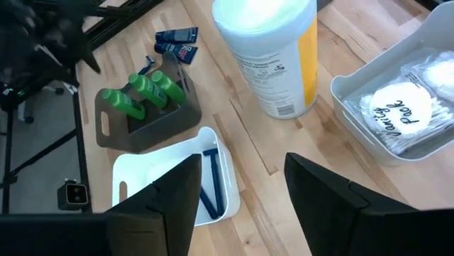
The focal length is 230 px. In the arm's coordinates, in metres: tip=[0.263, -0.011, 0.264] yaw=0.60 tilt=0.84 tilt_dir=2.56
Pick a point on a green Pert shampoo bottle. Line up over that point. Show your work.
Green Pert shampoo bottle: at (145, 87)
Where the gripper would land: (307, 206)
Offset right in the picture ≈ -0.254 m
Offset up in the picture ≈ 0.213 m
Picture right, in the arm's axes = (cos(yaw), sin(yaw)) = (cos(0.60), sin(0.60)) = (0.825, 0.565)
Picture up, in the arm's axes = (-sin(yaw), cos(yaw)) = (-0.565, 0.825)
Move = offset right × picture right + offset up × picture up = -0.254 × (0.825, 0.565) + 0.213 × (-0.565, 0.825) = (-0.330, 0.032) m
New position = tip + move = (0.263, -0.011) + (-0.330, 0.032) = (-0.067, 0.021) m
Length of the move = √((-0.330)² + 0.032²) = 0.332 m
Already lined up (within 0.02 m)? 0.332 ≥ 0.02, so no
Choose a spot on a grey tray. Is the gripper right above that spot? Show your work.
Grey tray: at (133, 135)
Where the gripper would land: (307, 206)
Offset right in the picture ≈ -0.265 m
Offset up in the picture ≈ 0.119 m
Picture right, in the arm's axes = (cos(yaw), sin(yaw)) = (cos(0.60), sin(0.60)) = (0.825, 0.565)
Picture up, in the arm's axes = (-sin(yaw), cos(yaw)) = (-0.565, 0.825)
Move = offset right × picture right + offset up × picture up = -0.265 × (0.825, 0.565) + 0.119 × (-0.565, 0.825) = (-0.286, -0.052) m
New position = tip + move = (0.263, -0.011) + (-0.286, -0.052) = (-0.023, -0.063) m
Length of the move = √((-0.286)² + (-0.052)²) = 0.291 m
Lined up (within 0.02 m)? 0.291 ≥ 0.02, so no
